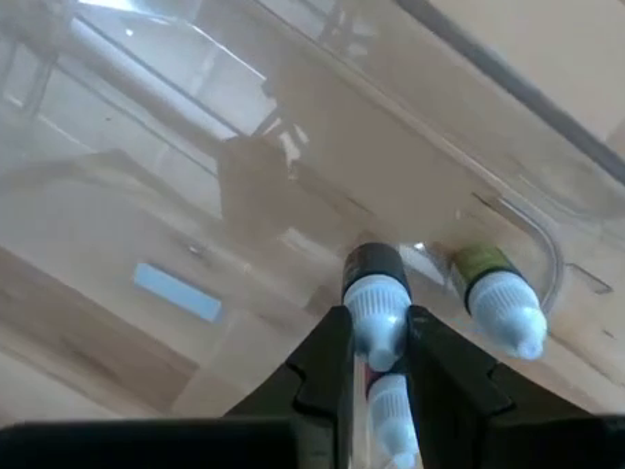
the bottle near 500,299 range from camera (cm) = 11.8
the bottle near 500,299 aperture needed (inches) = 0.7
